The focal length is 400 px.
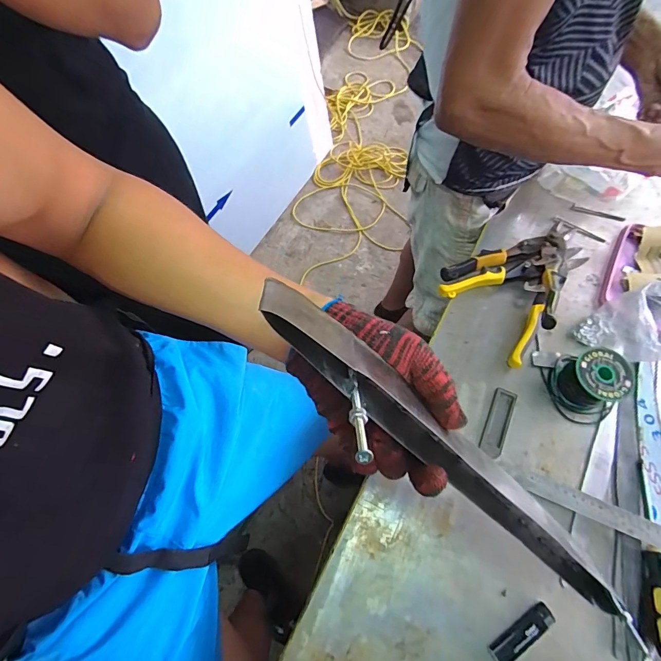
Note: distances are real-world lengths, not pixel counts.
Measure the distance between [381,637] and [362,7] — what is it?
8.697 feet

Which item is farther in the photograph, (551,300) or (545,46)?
(551,300)

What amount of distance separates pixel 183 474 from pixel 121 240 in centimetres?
25.7

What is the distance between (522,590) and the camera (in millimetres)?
452

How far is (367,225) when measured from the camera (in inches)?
63.00

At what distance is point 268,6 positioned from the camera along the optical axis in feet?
3.844

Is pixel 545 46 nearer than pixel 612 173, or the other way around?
pixel 545 46

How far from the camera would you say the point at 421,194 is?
72.3 centimetres

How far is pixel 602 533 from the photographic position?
1.566 feet

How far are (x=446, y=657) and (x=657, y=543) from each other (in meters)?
0.275

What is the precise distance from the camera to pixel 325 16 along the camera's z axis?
2051 mm

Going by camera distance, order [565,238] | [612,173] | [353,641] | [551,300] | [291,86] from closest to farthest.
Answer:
[353,641] < [551,300] < [565,238] < [612,173] < [291,86]

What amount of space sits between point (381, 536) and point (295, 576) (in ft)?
2.435

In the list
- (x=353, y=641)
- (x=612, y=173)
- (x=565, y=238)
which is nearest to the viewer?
(x=353, y=641)

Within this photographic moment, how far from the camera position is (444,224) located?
701 mm

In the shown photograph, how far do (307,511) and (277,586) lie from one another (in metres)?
0.201

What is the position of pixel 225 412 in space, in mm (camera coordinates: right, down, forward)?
(-128, 100, 484)

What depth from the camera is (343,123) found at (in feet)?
5.916

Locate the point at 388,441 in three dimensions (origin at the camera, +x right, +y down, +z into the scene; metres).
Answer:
(0.040, 0.076, 0.273)

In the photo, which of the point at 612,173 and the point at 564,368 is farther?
the point at 612,173

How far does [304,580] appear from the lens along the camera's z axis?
42.07 inches

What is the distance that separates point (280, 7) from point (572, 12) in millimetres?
1106

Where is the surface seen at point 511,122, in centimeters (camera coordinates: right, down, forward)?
(18.5, -21.3, 40.6)
